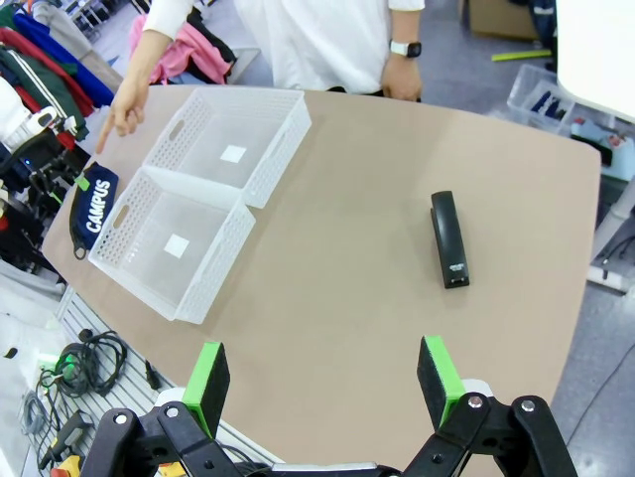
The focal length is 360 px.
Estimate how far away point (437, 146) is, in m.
0.532
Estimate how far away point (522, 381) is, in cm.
36.1
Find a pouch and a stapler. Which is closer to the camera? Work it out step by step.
Pouch: pixel (95, 209), depth ≈ 72.0 cm
Stapler: pixel (448, 239), depth ≈ 42.1 cm
Depths: 42.1 < 72.0
Closer: stapler
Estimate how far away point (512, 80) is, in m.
1.625
